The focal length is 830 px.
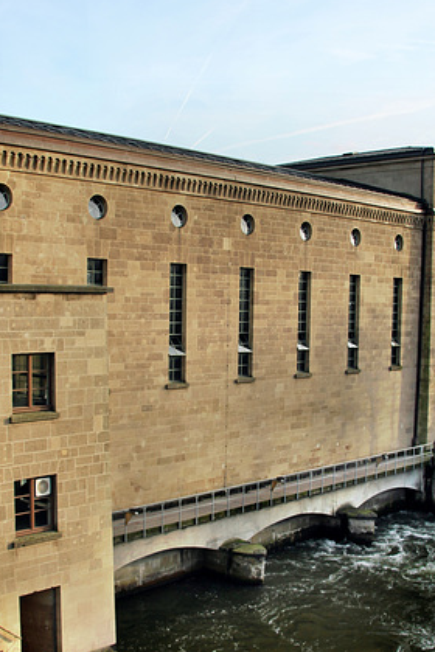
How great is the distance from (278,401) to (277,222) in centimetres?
630

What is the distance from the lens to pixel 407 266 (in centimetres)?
3664

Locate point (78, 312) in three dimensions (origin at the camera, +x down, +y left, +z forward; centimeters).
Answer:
(-27, 292, 1735)

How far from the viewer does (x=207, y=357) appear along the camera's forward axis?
26.5 m

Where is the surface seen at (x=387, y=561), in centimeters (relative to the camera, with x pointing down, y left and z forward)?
(810, -586, 2803)

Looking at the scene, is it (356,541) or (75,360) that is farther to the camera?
(356,541)

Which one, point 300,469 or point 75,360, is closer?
point 75,360

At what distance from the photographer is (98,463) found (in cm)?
1743

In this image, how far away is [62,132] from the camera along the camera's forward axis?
22571 mm

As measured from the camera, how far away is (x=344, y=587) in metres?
25.1

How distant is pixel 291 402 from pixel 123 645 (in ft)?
40.0

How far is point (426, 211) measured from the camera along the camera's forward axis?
3762 cm

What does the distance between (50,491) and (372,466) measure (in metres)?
18.7

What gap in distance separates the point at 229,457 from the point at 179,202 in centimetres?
852

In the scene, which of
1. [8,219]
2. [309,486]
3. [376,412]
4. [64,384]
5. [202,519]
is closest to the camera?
[64,384]

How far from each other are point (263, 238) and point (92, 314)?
1213 cm

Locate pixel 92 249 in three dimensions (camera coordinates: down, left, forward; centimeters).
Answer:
(-211, 344, 2284)

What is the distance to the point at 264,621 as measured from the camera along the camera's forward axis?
22050 mm

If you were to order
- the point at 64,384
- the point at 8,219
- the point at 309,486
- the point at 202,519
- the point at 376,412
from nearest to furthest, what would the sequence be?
the point at 64,384 < the point at 8,219 < the point at 202,519 < the point at 309,486 < the point at 376,412

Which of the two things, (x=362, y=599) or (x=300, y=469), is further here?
(x=300, y=469)

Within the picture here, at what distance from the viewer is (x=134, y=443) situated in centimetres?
2400

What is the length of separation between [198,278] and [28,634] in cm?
1259

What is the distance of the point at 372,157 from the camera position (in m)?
39.9
